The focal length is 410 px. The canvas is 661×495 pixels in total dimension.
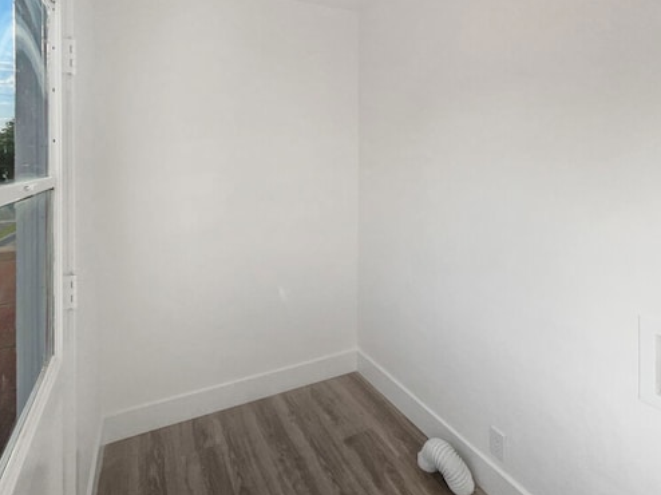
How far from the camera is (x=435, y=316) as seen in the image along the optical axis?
7.48 feet

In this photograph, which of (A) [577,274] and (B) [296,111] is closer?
(A) [577,274]

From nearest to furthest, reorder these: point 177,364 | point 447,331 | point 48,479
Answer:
point 48,479, point 447,331, point 177,364

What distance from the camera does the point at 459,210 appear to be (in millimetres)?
2055

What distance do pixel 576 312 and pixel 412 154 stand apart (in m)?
1.31

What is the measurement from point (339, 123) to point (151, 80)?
1.18 metres

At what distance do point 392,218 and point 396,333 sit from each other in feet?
2.48

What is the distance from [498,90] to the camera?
5.84 ft

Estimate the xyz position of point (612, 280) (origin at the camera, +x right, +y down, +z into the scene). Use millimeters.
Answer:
(963, 112, 1329)

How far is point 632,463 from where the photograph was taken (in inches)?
50.0

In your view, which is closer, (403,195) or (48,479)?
(48,479)

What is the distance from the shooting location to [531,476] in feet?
5.43

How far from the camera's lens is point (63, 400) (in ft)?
4.62

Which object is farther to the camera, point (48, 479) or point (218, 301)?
point (218, 301)

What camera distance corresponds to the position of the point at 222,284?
269 centimetres

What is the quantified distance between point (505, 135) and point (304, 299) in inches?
68.6

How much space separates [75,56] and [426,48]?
1.64 meters

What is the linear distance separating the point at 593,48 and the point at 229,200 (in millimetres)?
2035

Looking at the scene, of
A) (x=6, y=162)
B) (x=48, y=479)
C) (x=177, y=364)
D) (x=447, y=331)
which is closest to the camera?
(x=6, y=162)

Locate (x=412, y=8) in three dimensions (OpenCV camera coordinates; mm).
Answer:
(474, -1351, 2364)

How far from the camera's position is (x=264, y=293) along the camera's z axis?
2815 millimetres

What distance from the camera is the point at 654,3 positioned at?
3.87 ft

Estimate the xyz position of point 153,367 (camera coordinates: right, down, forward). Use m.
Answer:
(-1.05, 0.72, 2.53)
